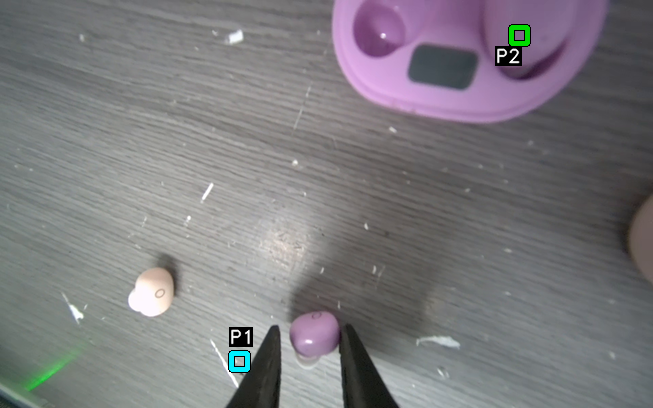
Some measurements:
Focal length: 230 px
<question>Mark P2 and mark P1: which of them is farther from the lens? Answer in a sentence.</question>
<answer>Of mark P2 and mark P1, the more distant from the viewpoint is mark P1.</answer>
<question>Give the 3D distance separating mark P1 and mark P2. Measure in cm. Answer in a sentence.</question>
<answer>The actual distance between mark P1 and mark P2 is close to 15.5 cm.</answer>
